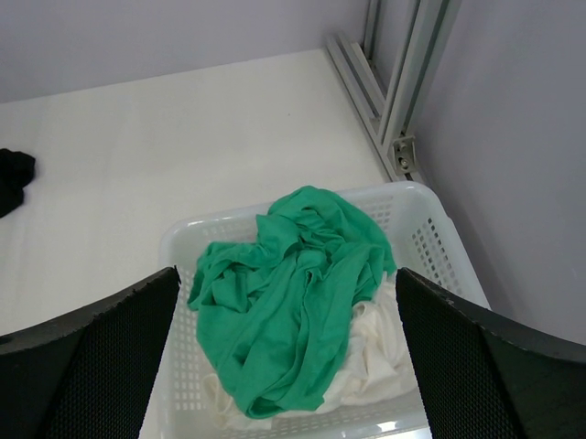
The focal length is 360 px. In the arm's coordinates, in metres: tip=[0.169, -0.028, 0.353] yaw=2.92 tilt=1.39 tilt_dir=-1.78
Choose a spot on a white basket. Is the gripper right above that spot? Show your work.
White basket: at (407, 210)
Where the gripper would land: (298, 359)
Error right in the image ≈ 0.144 m
Error up in the image ≈ 0.190 m
Image right, in the arm's axes = (cos(yaw), sin(yaw)) = (cos(2.92), sin(2.92)) = (-0.976, 0.220)
Image up, in the arm's axes = (-sin(yaw), cos(yaw)) = (-0.220, -0.976)
Move = error right × image right + error up × image up = 0.144 × (-0.976, 0.220) + 0.190 × (-0.220, -0.976) = (-0.182, -0.154) m
Goal = tip + move = (0.169, -0.028) + (-0.182, -0.154) = (-0.013, -0.182) m
Length of the move = √((-0.182)² + (-0.154)²) = 0.238 m
Lined up (within 0.02 m)? 0.238 ≥ 0.02, so no
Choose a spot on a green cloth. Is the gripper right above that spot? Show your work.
Green cloth: at (273, 297)
Where the gripper would land: (298, 359)
Error right in the image ≈ -0.024 m
Error up in the image ≈ 0.058 m
Image right, in the arm's axes = (cos(yaw), sin(yaw)) = (cos(2.92), sin(2.92)) = (-0.976, 0.220)
Image up, in the arm's axes = (-sin(yaw), cos(yaw)) = (-0.220, -0.976)
Move = error right × image right + error up × image up = -0.024 × (-0.976, 0.220) + 0.058 × (-0.220, -0.976) = (0.011, -0.062) m
Goal = tip + move = (0.169, -0.028) + (0.011, -0.062) = (0.180, -0.090) m
Length of the move = √(0.011² + (-0.062)²) = 0.063 m
Lined up (within 0.02 m)? 0.063 ≥ 0.02, so no
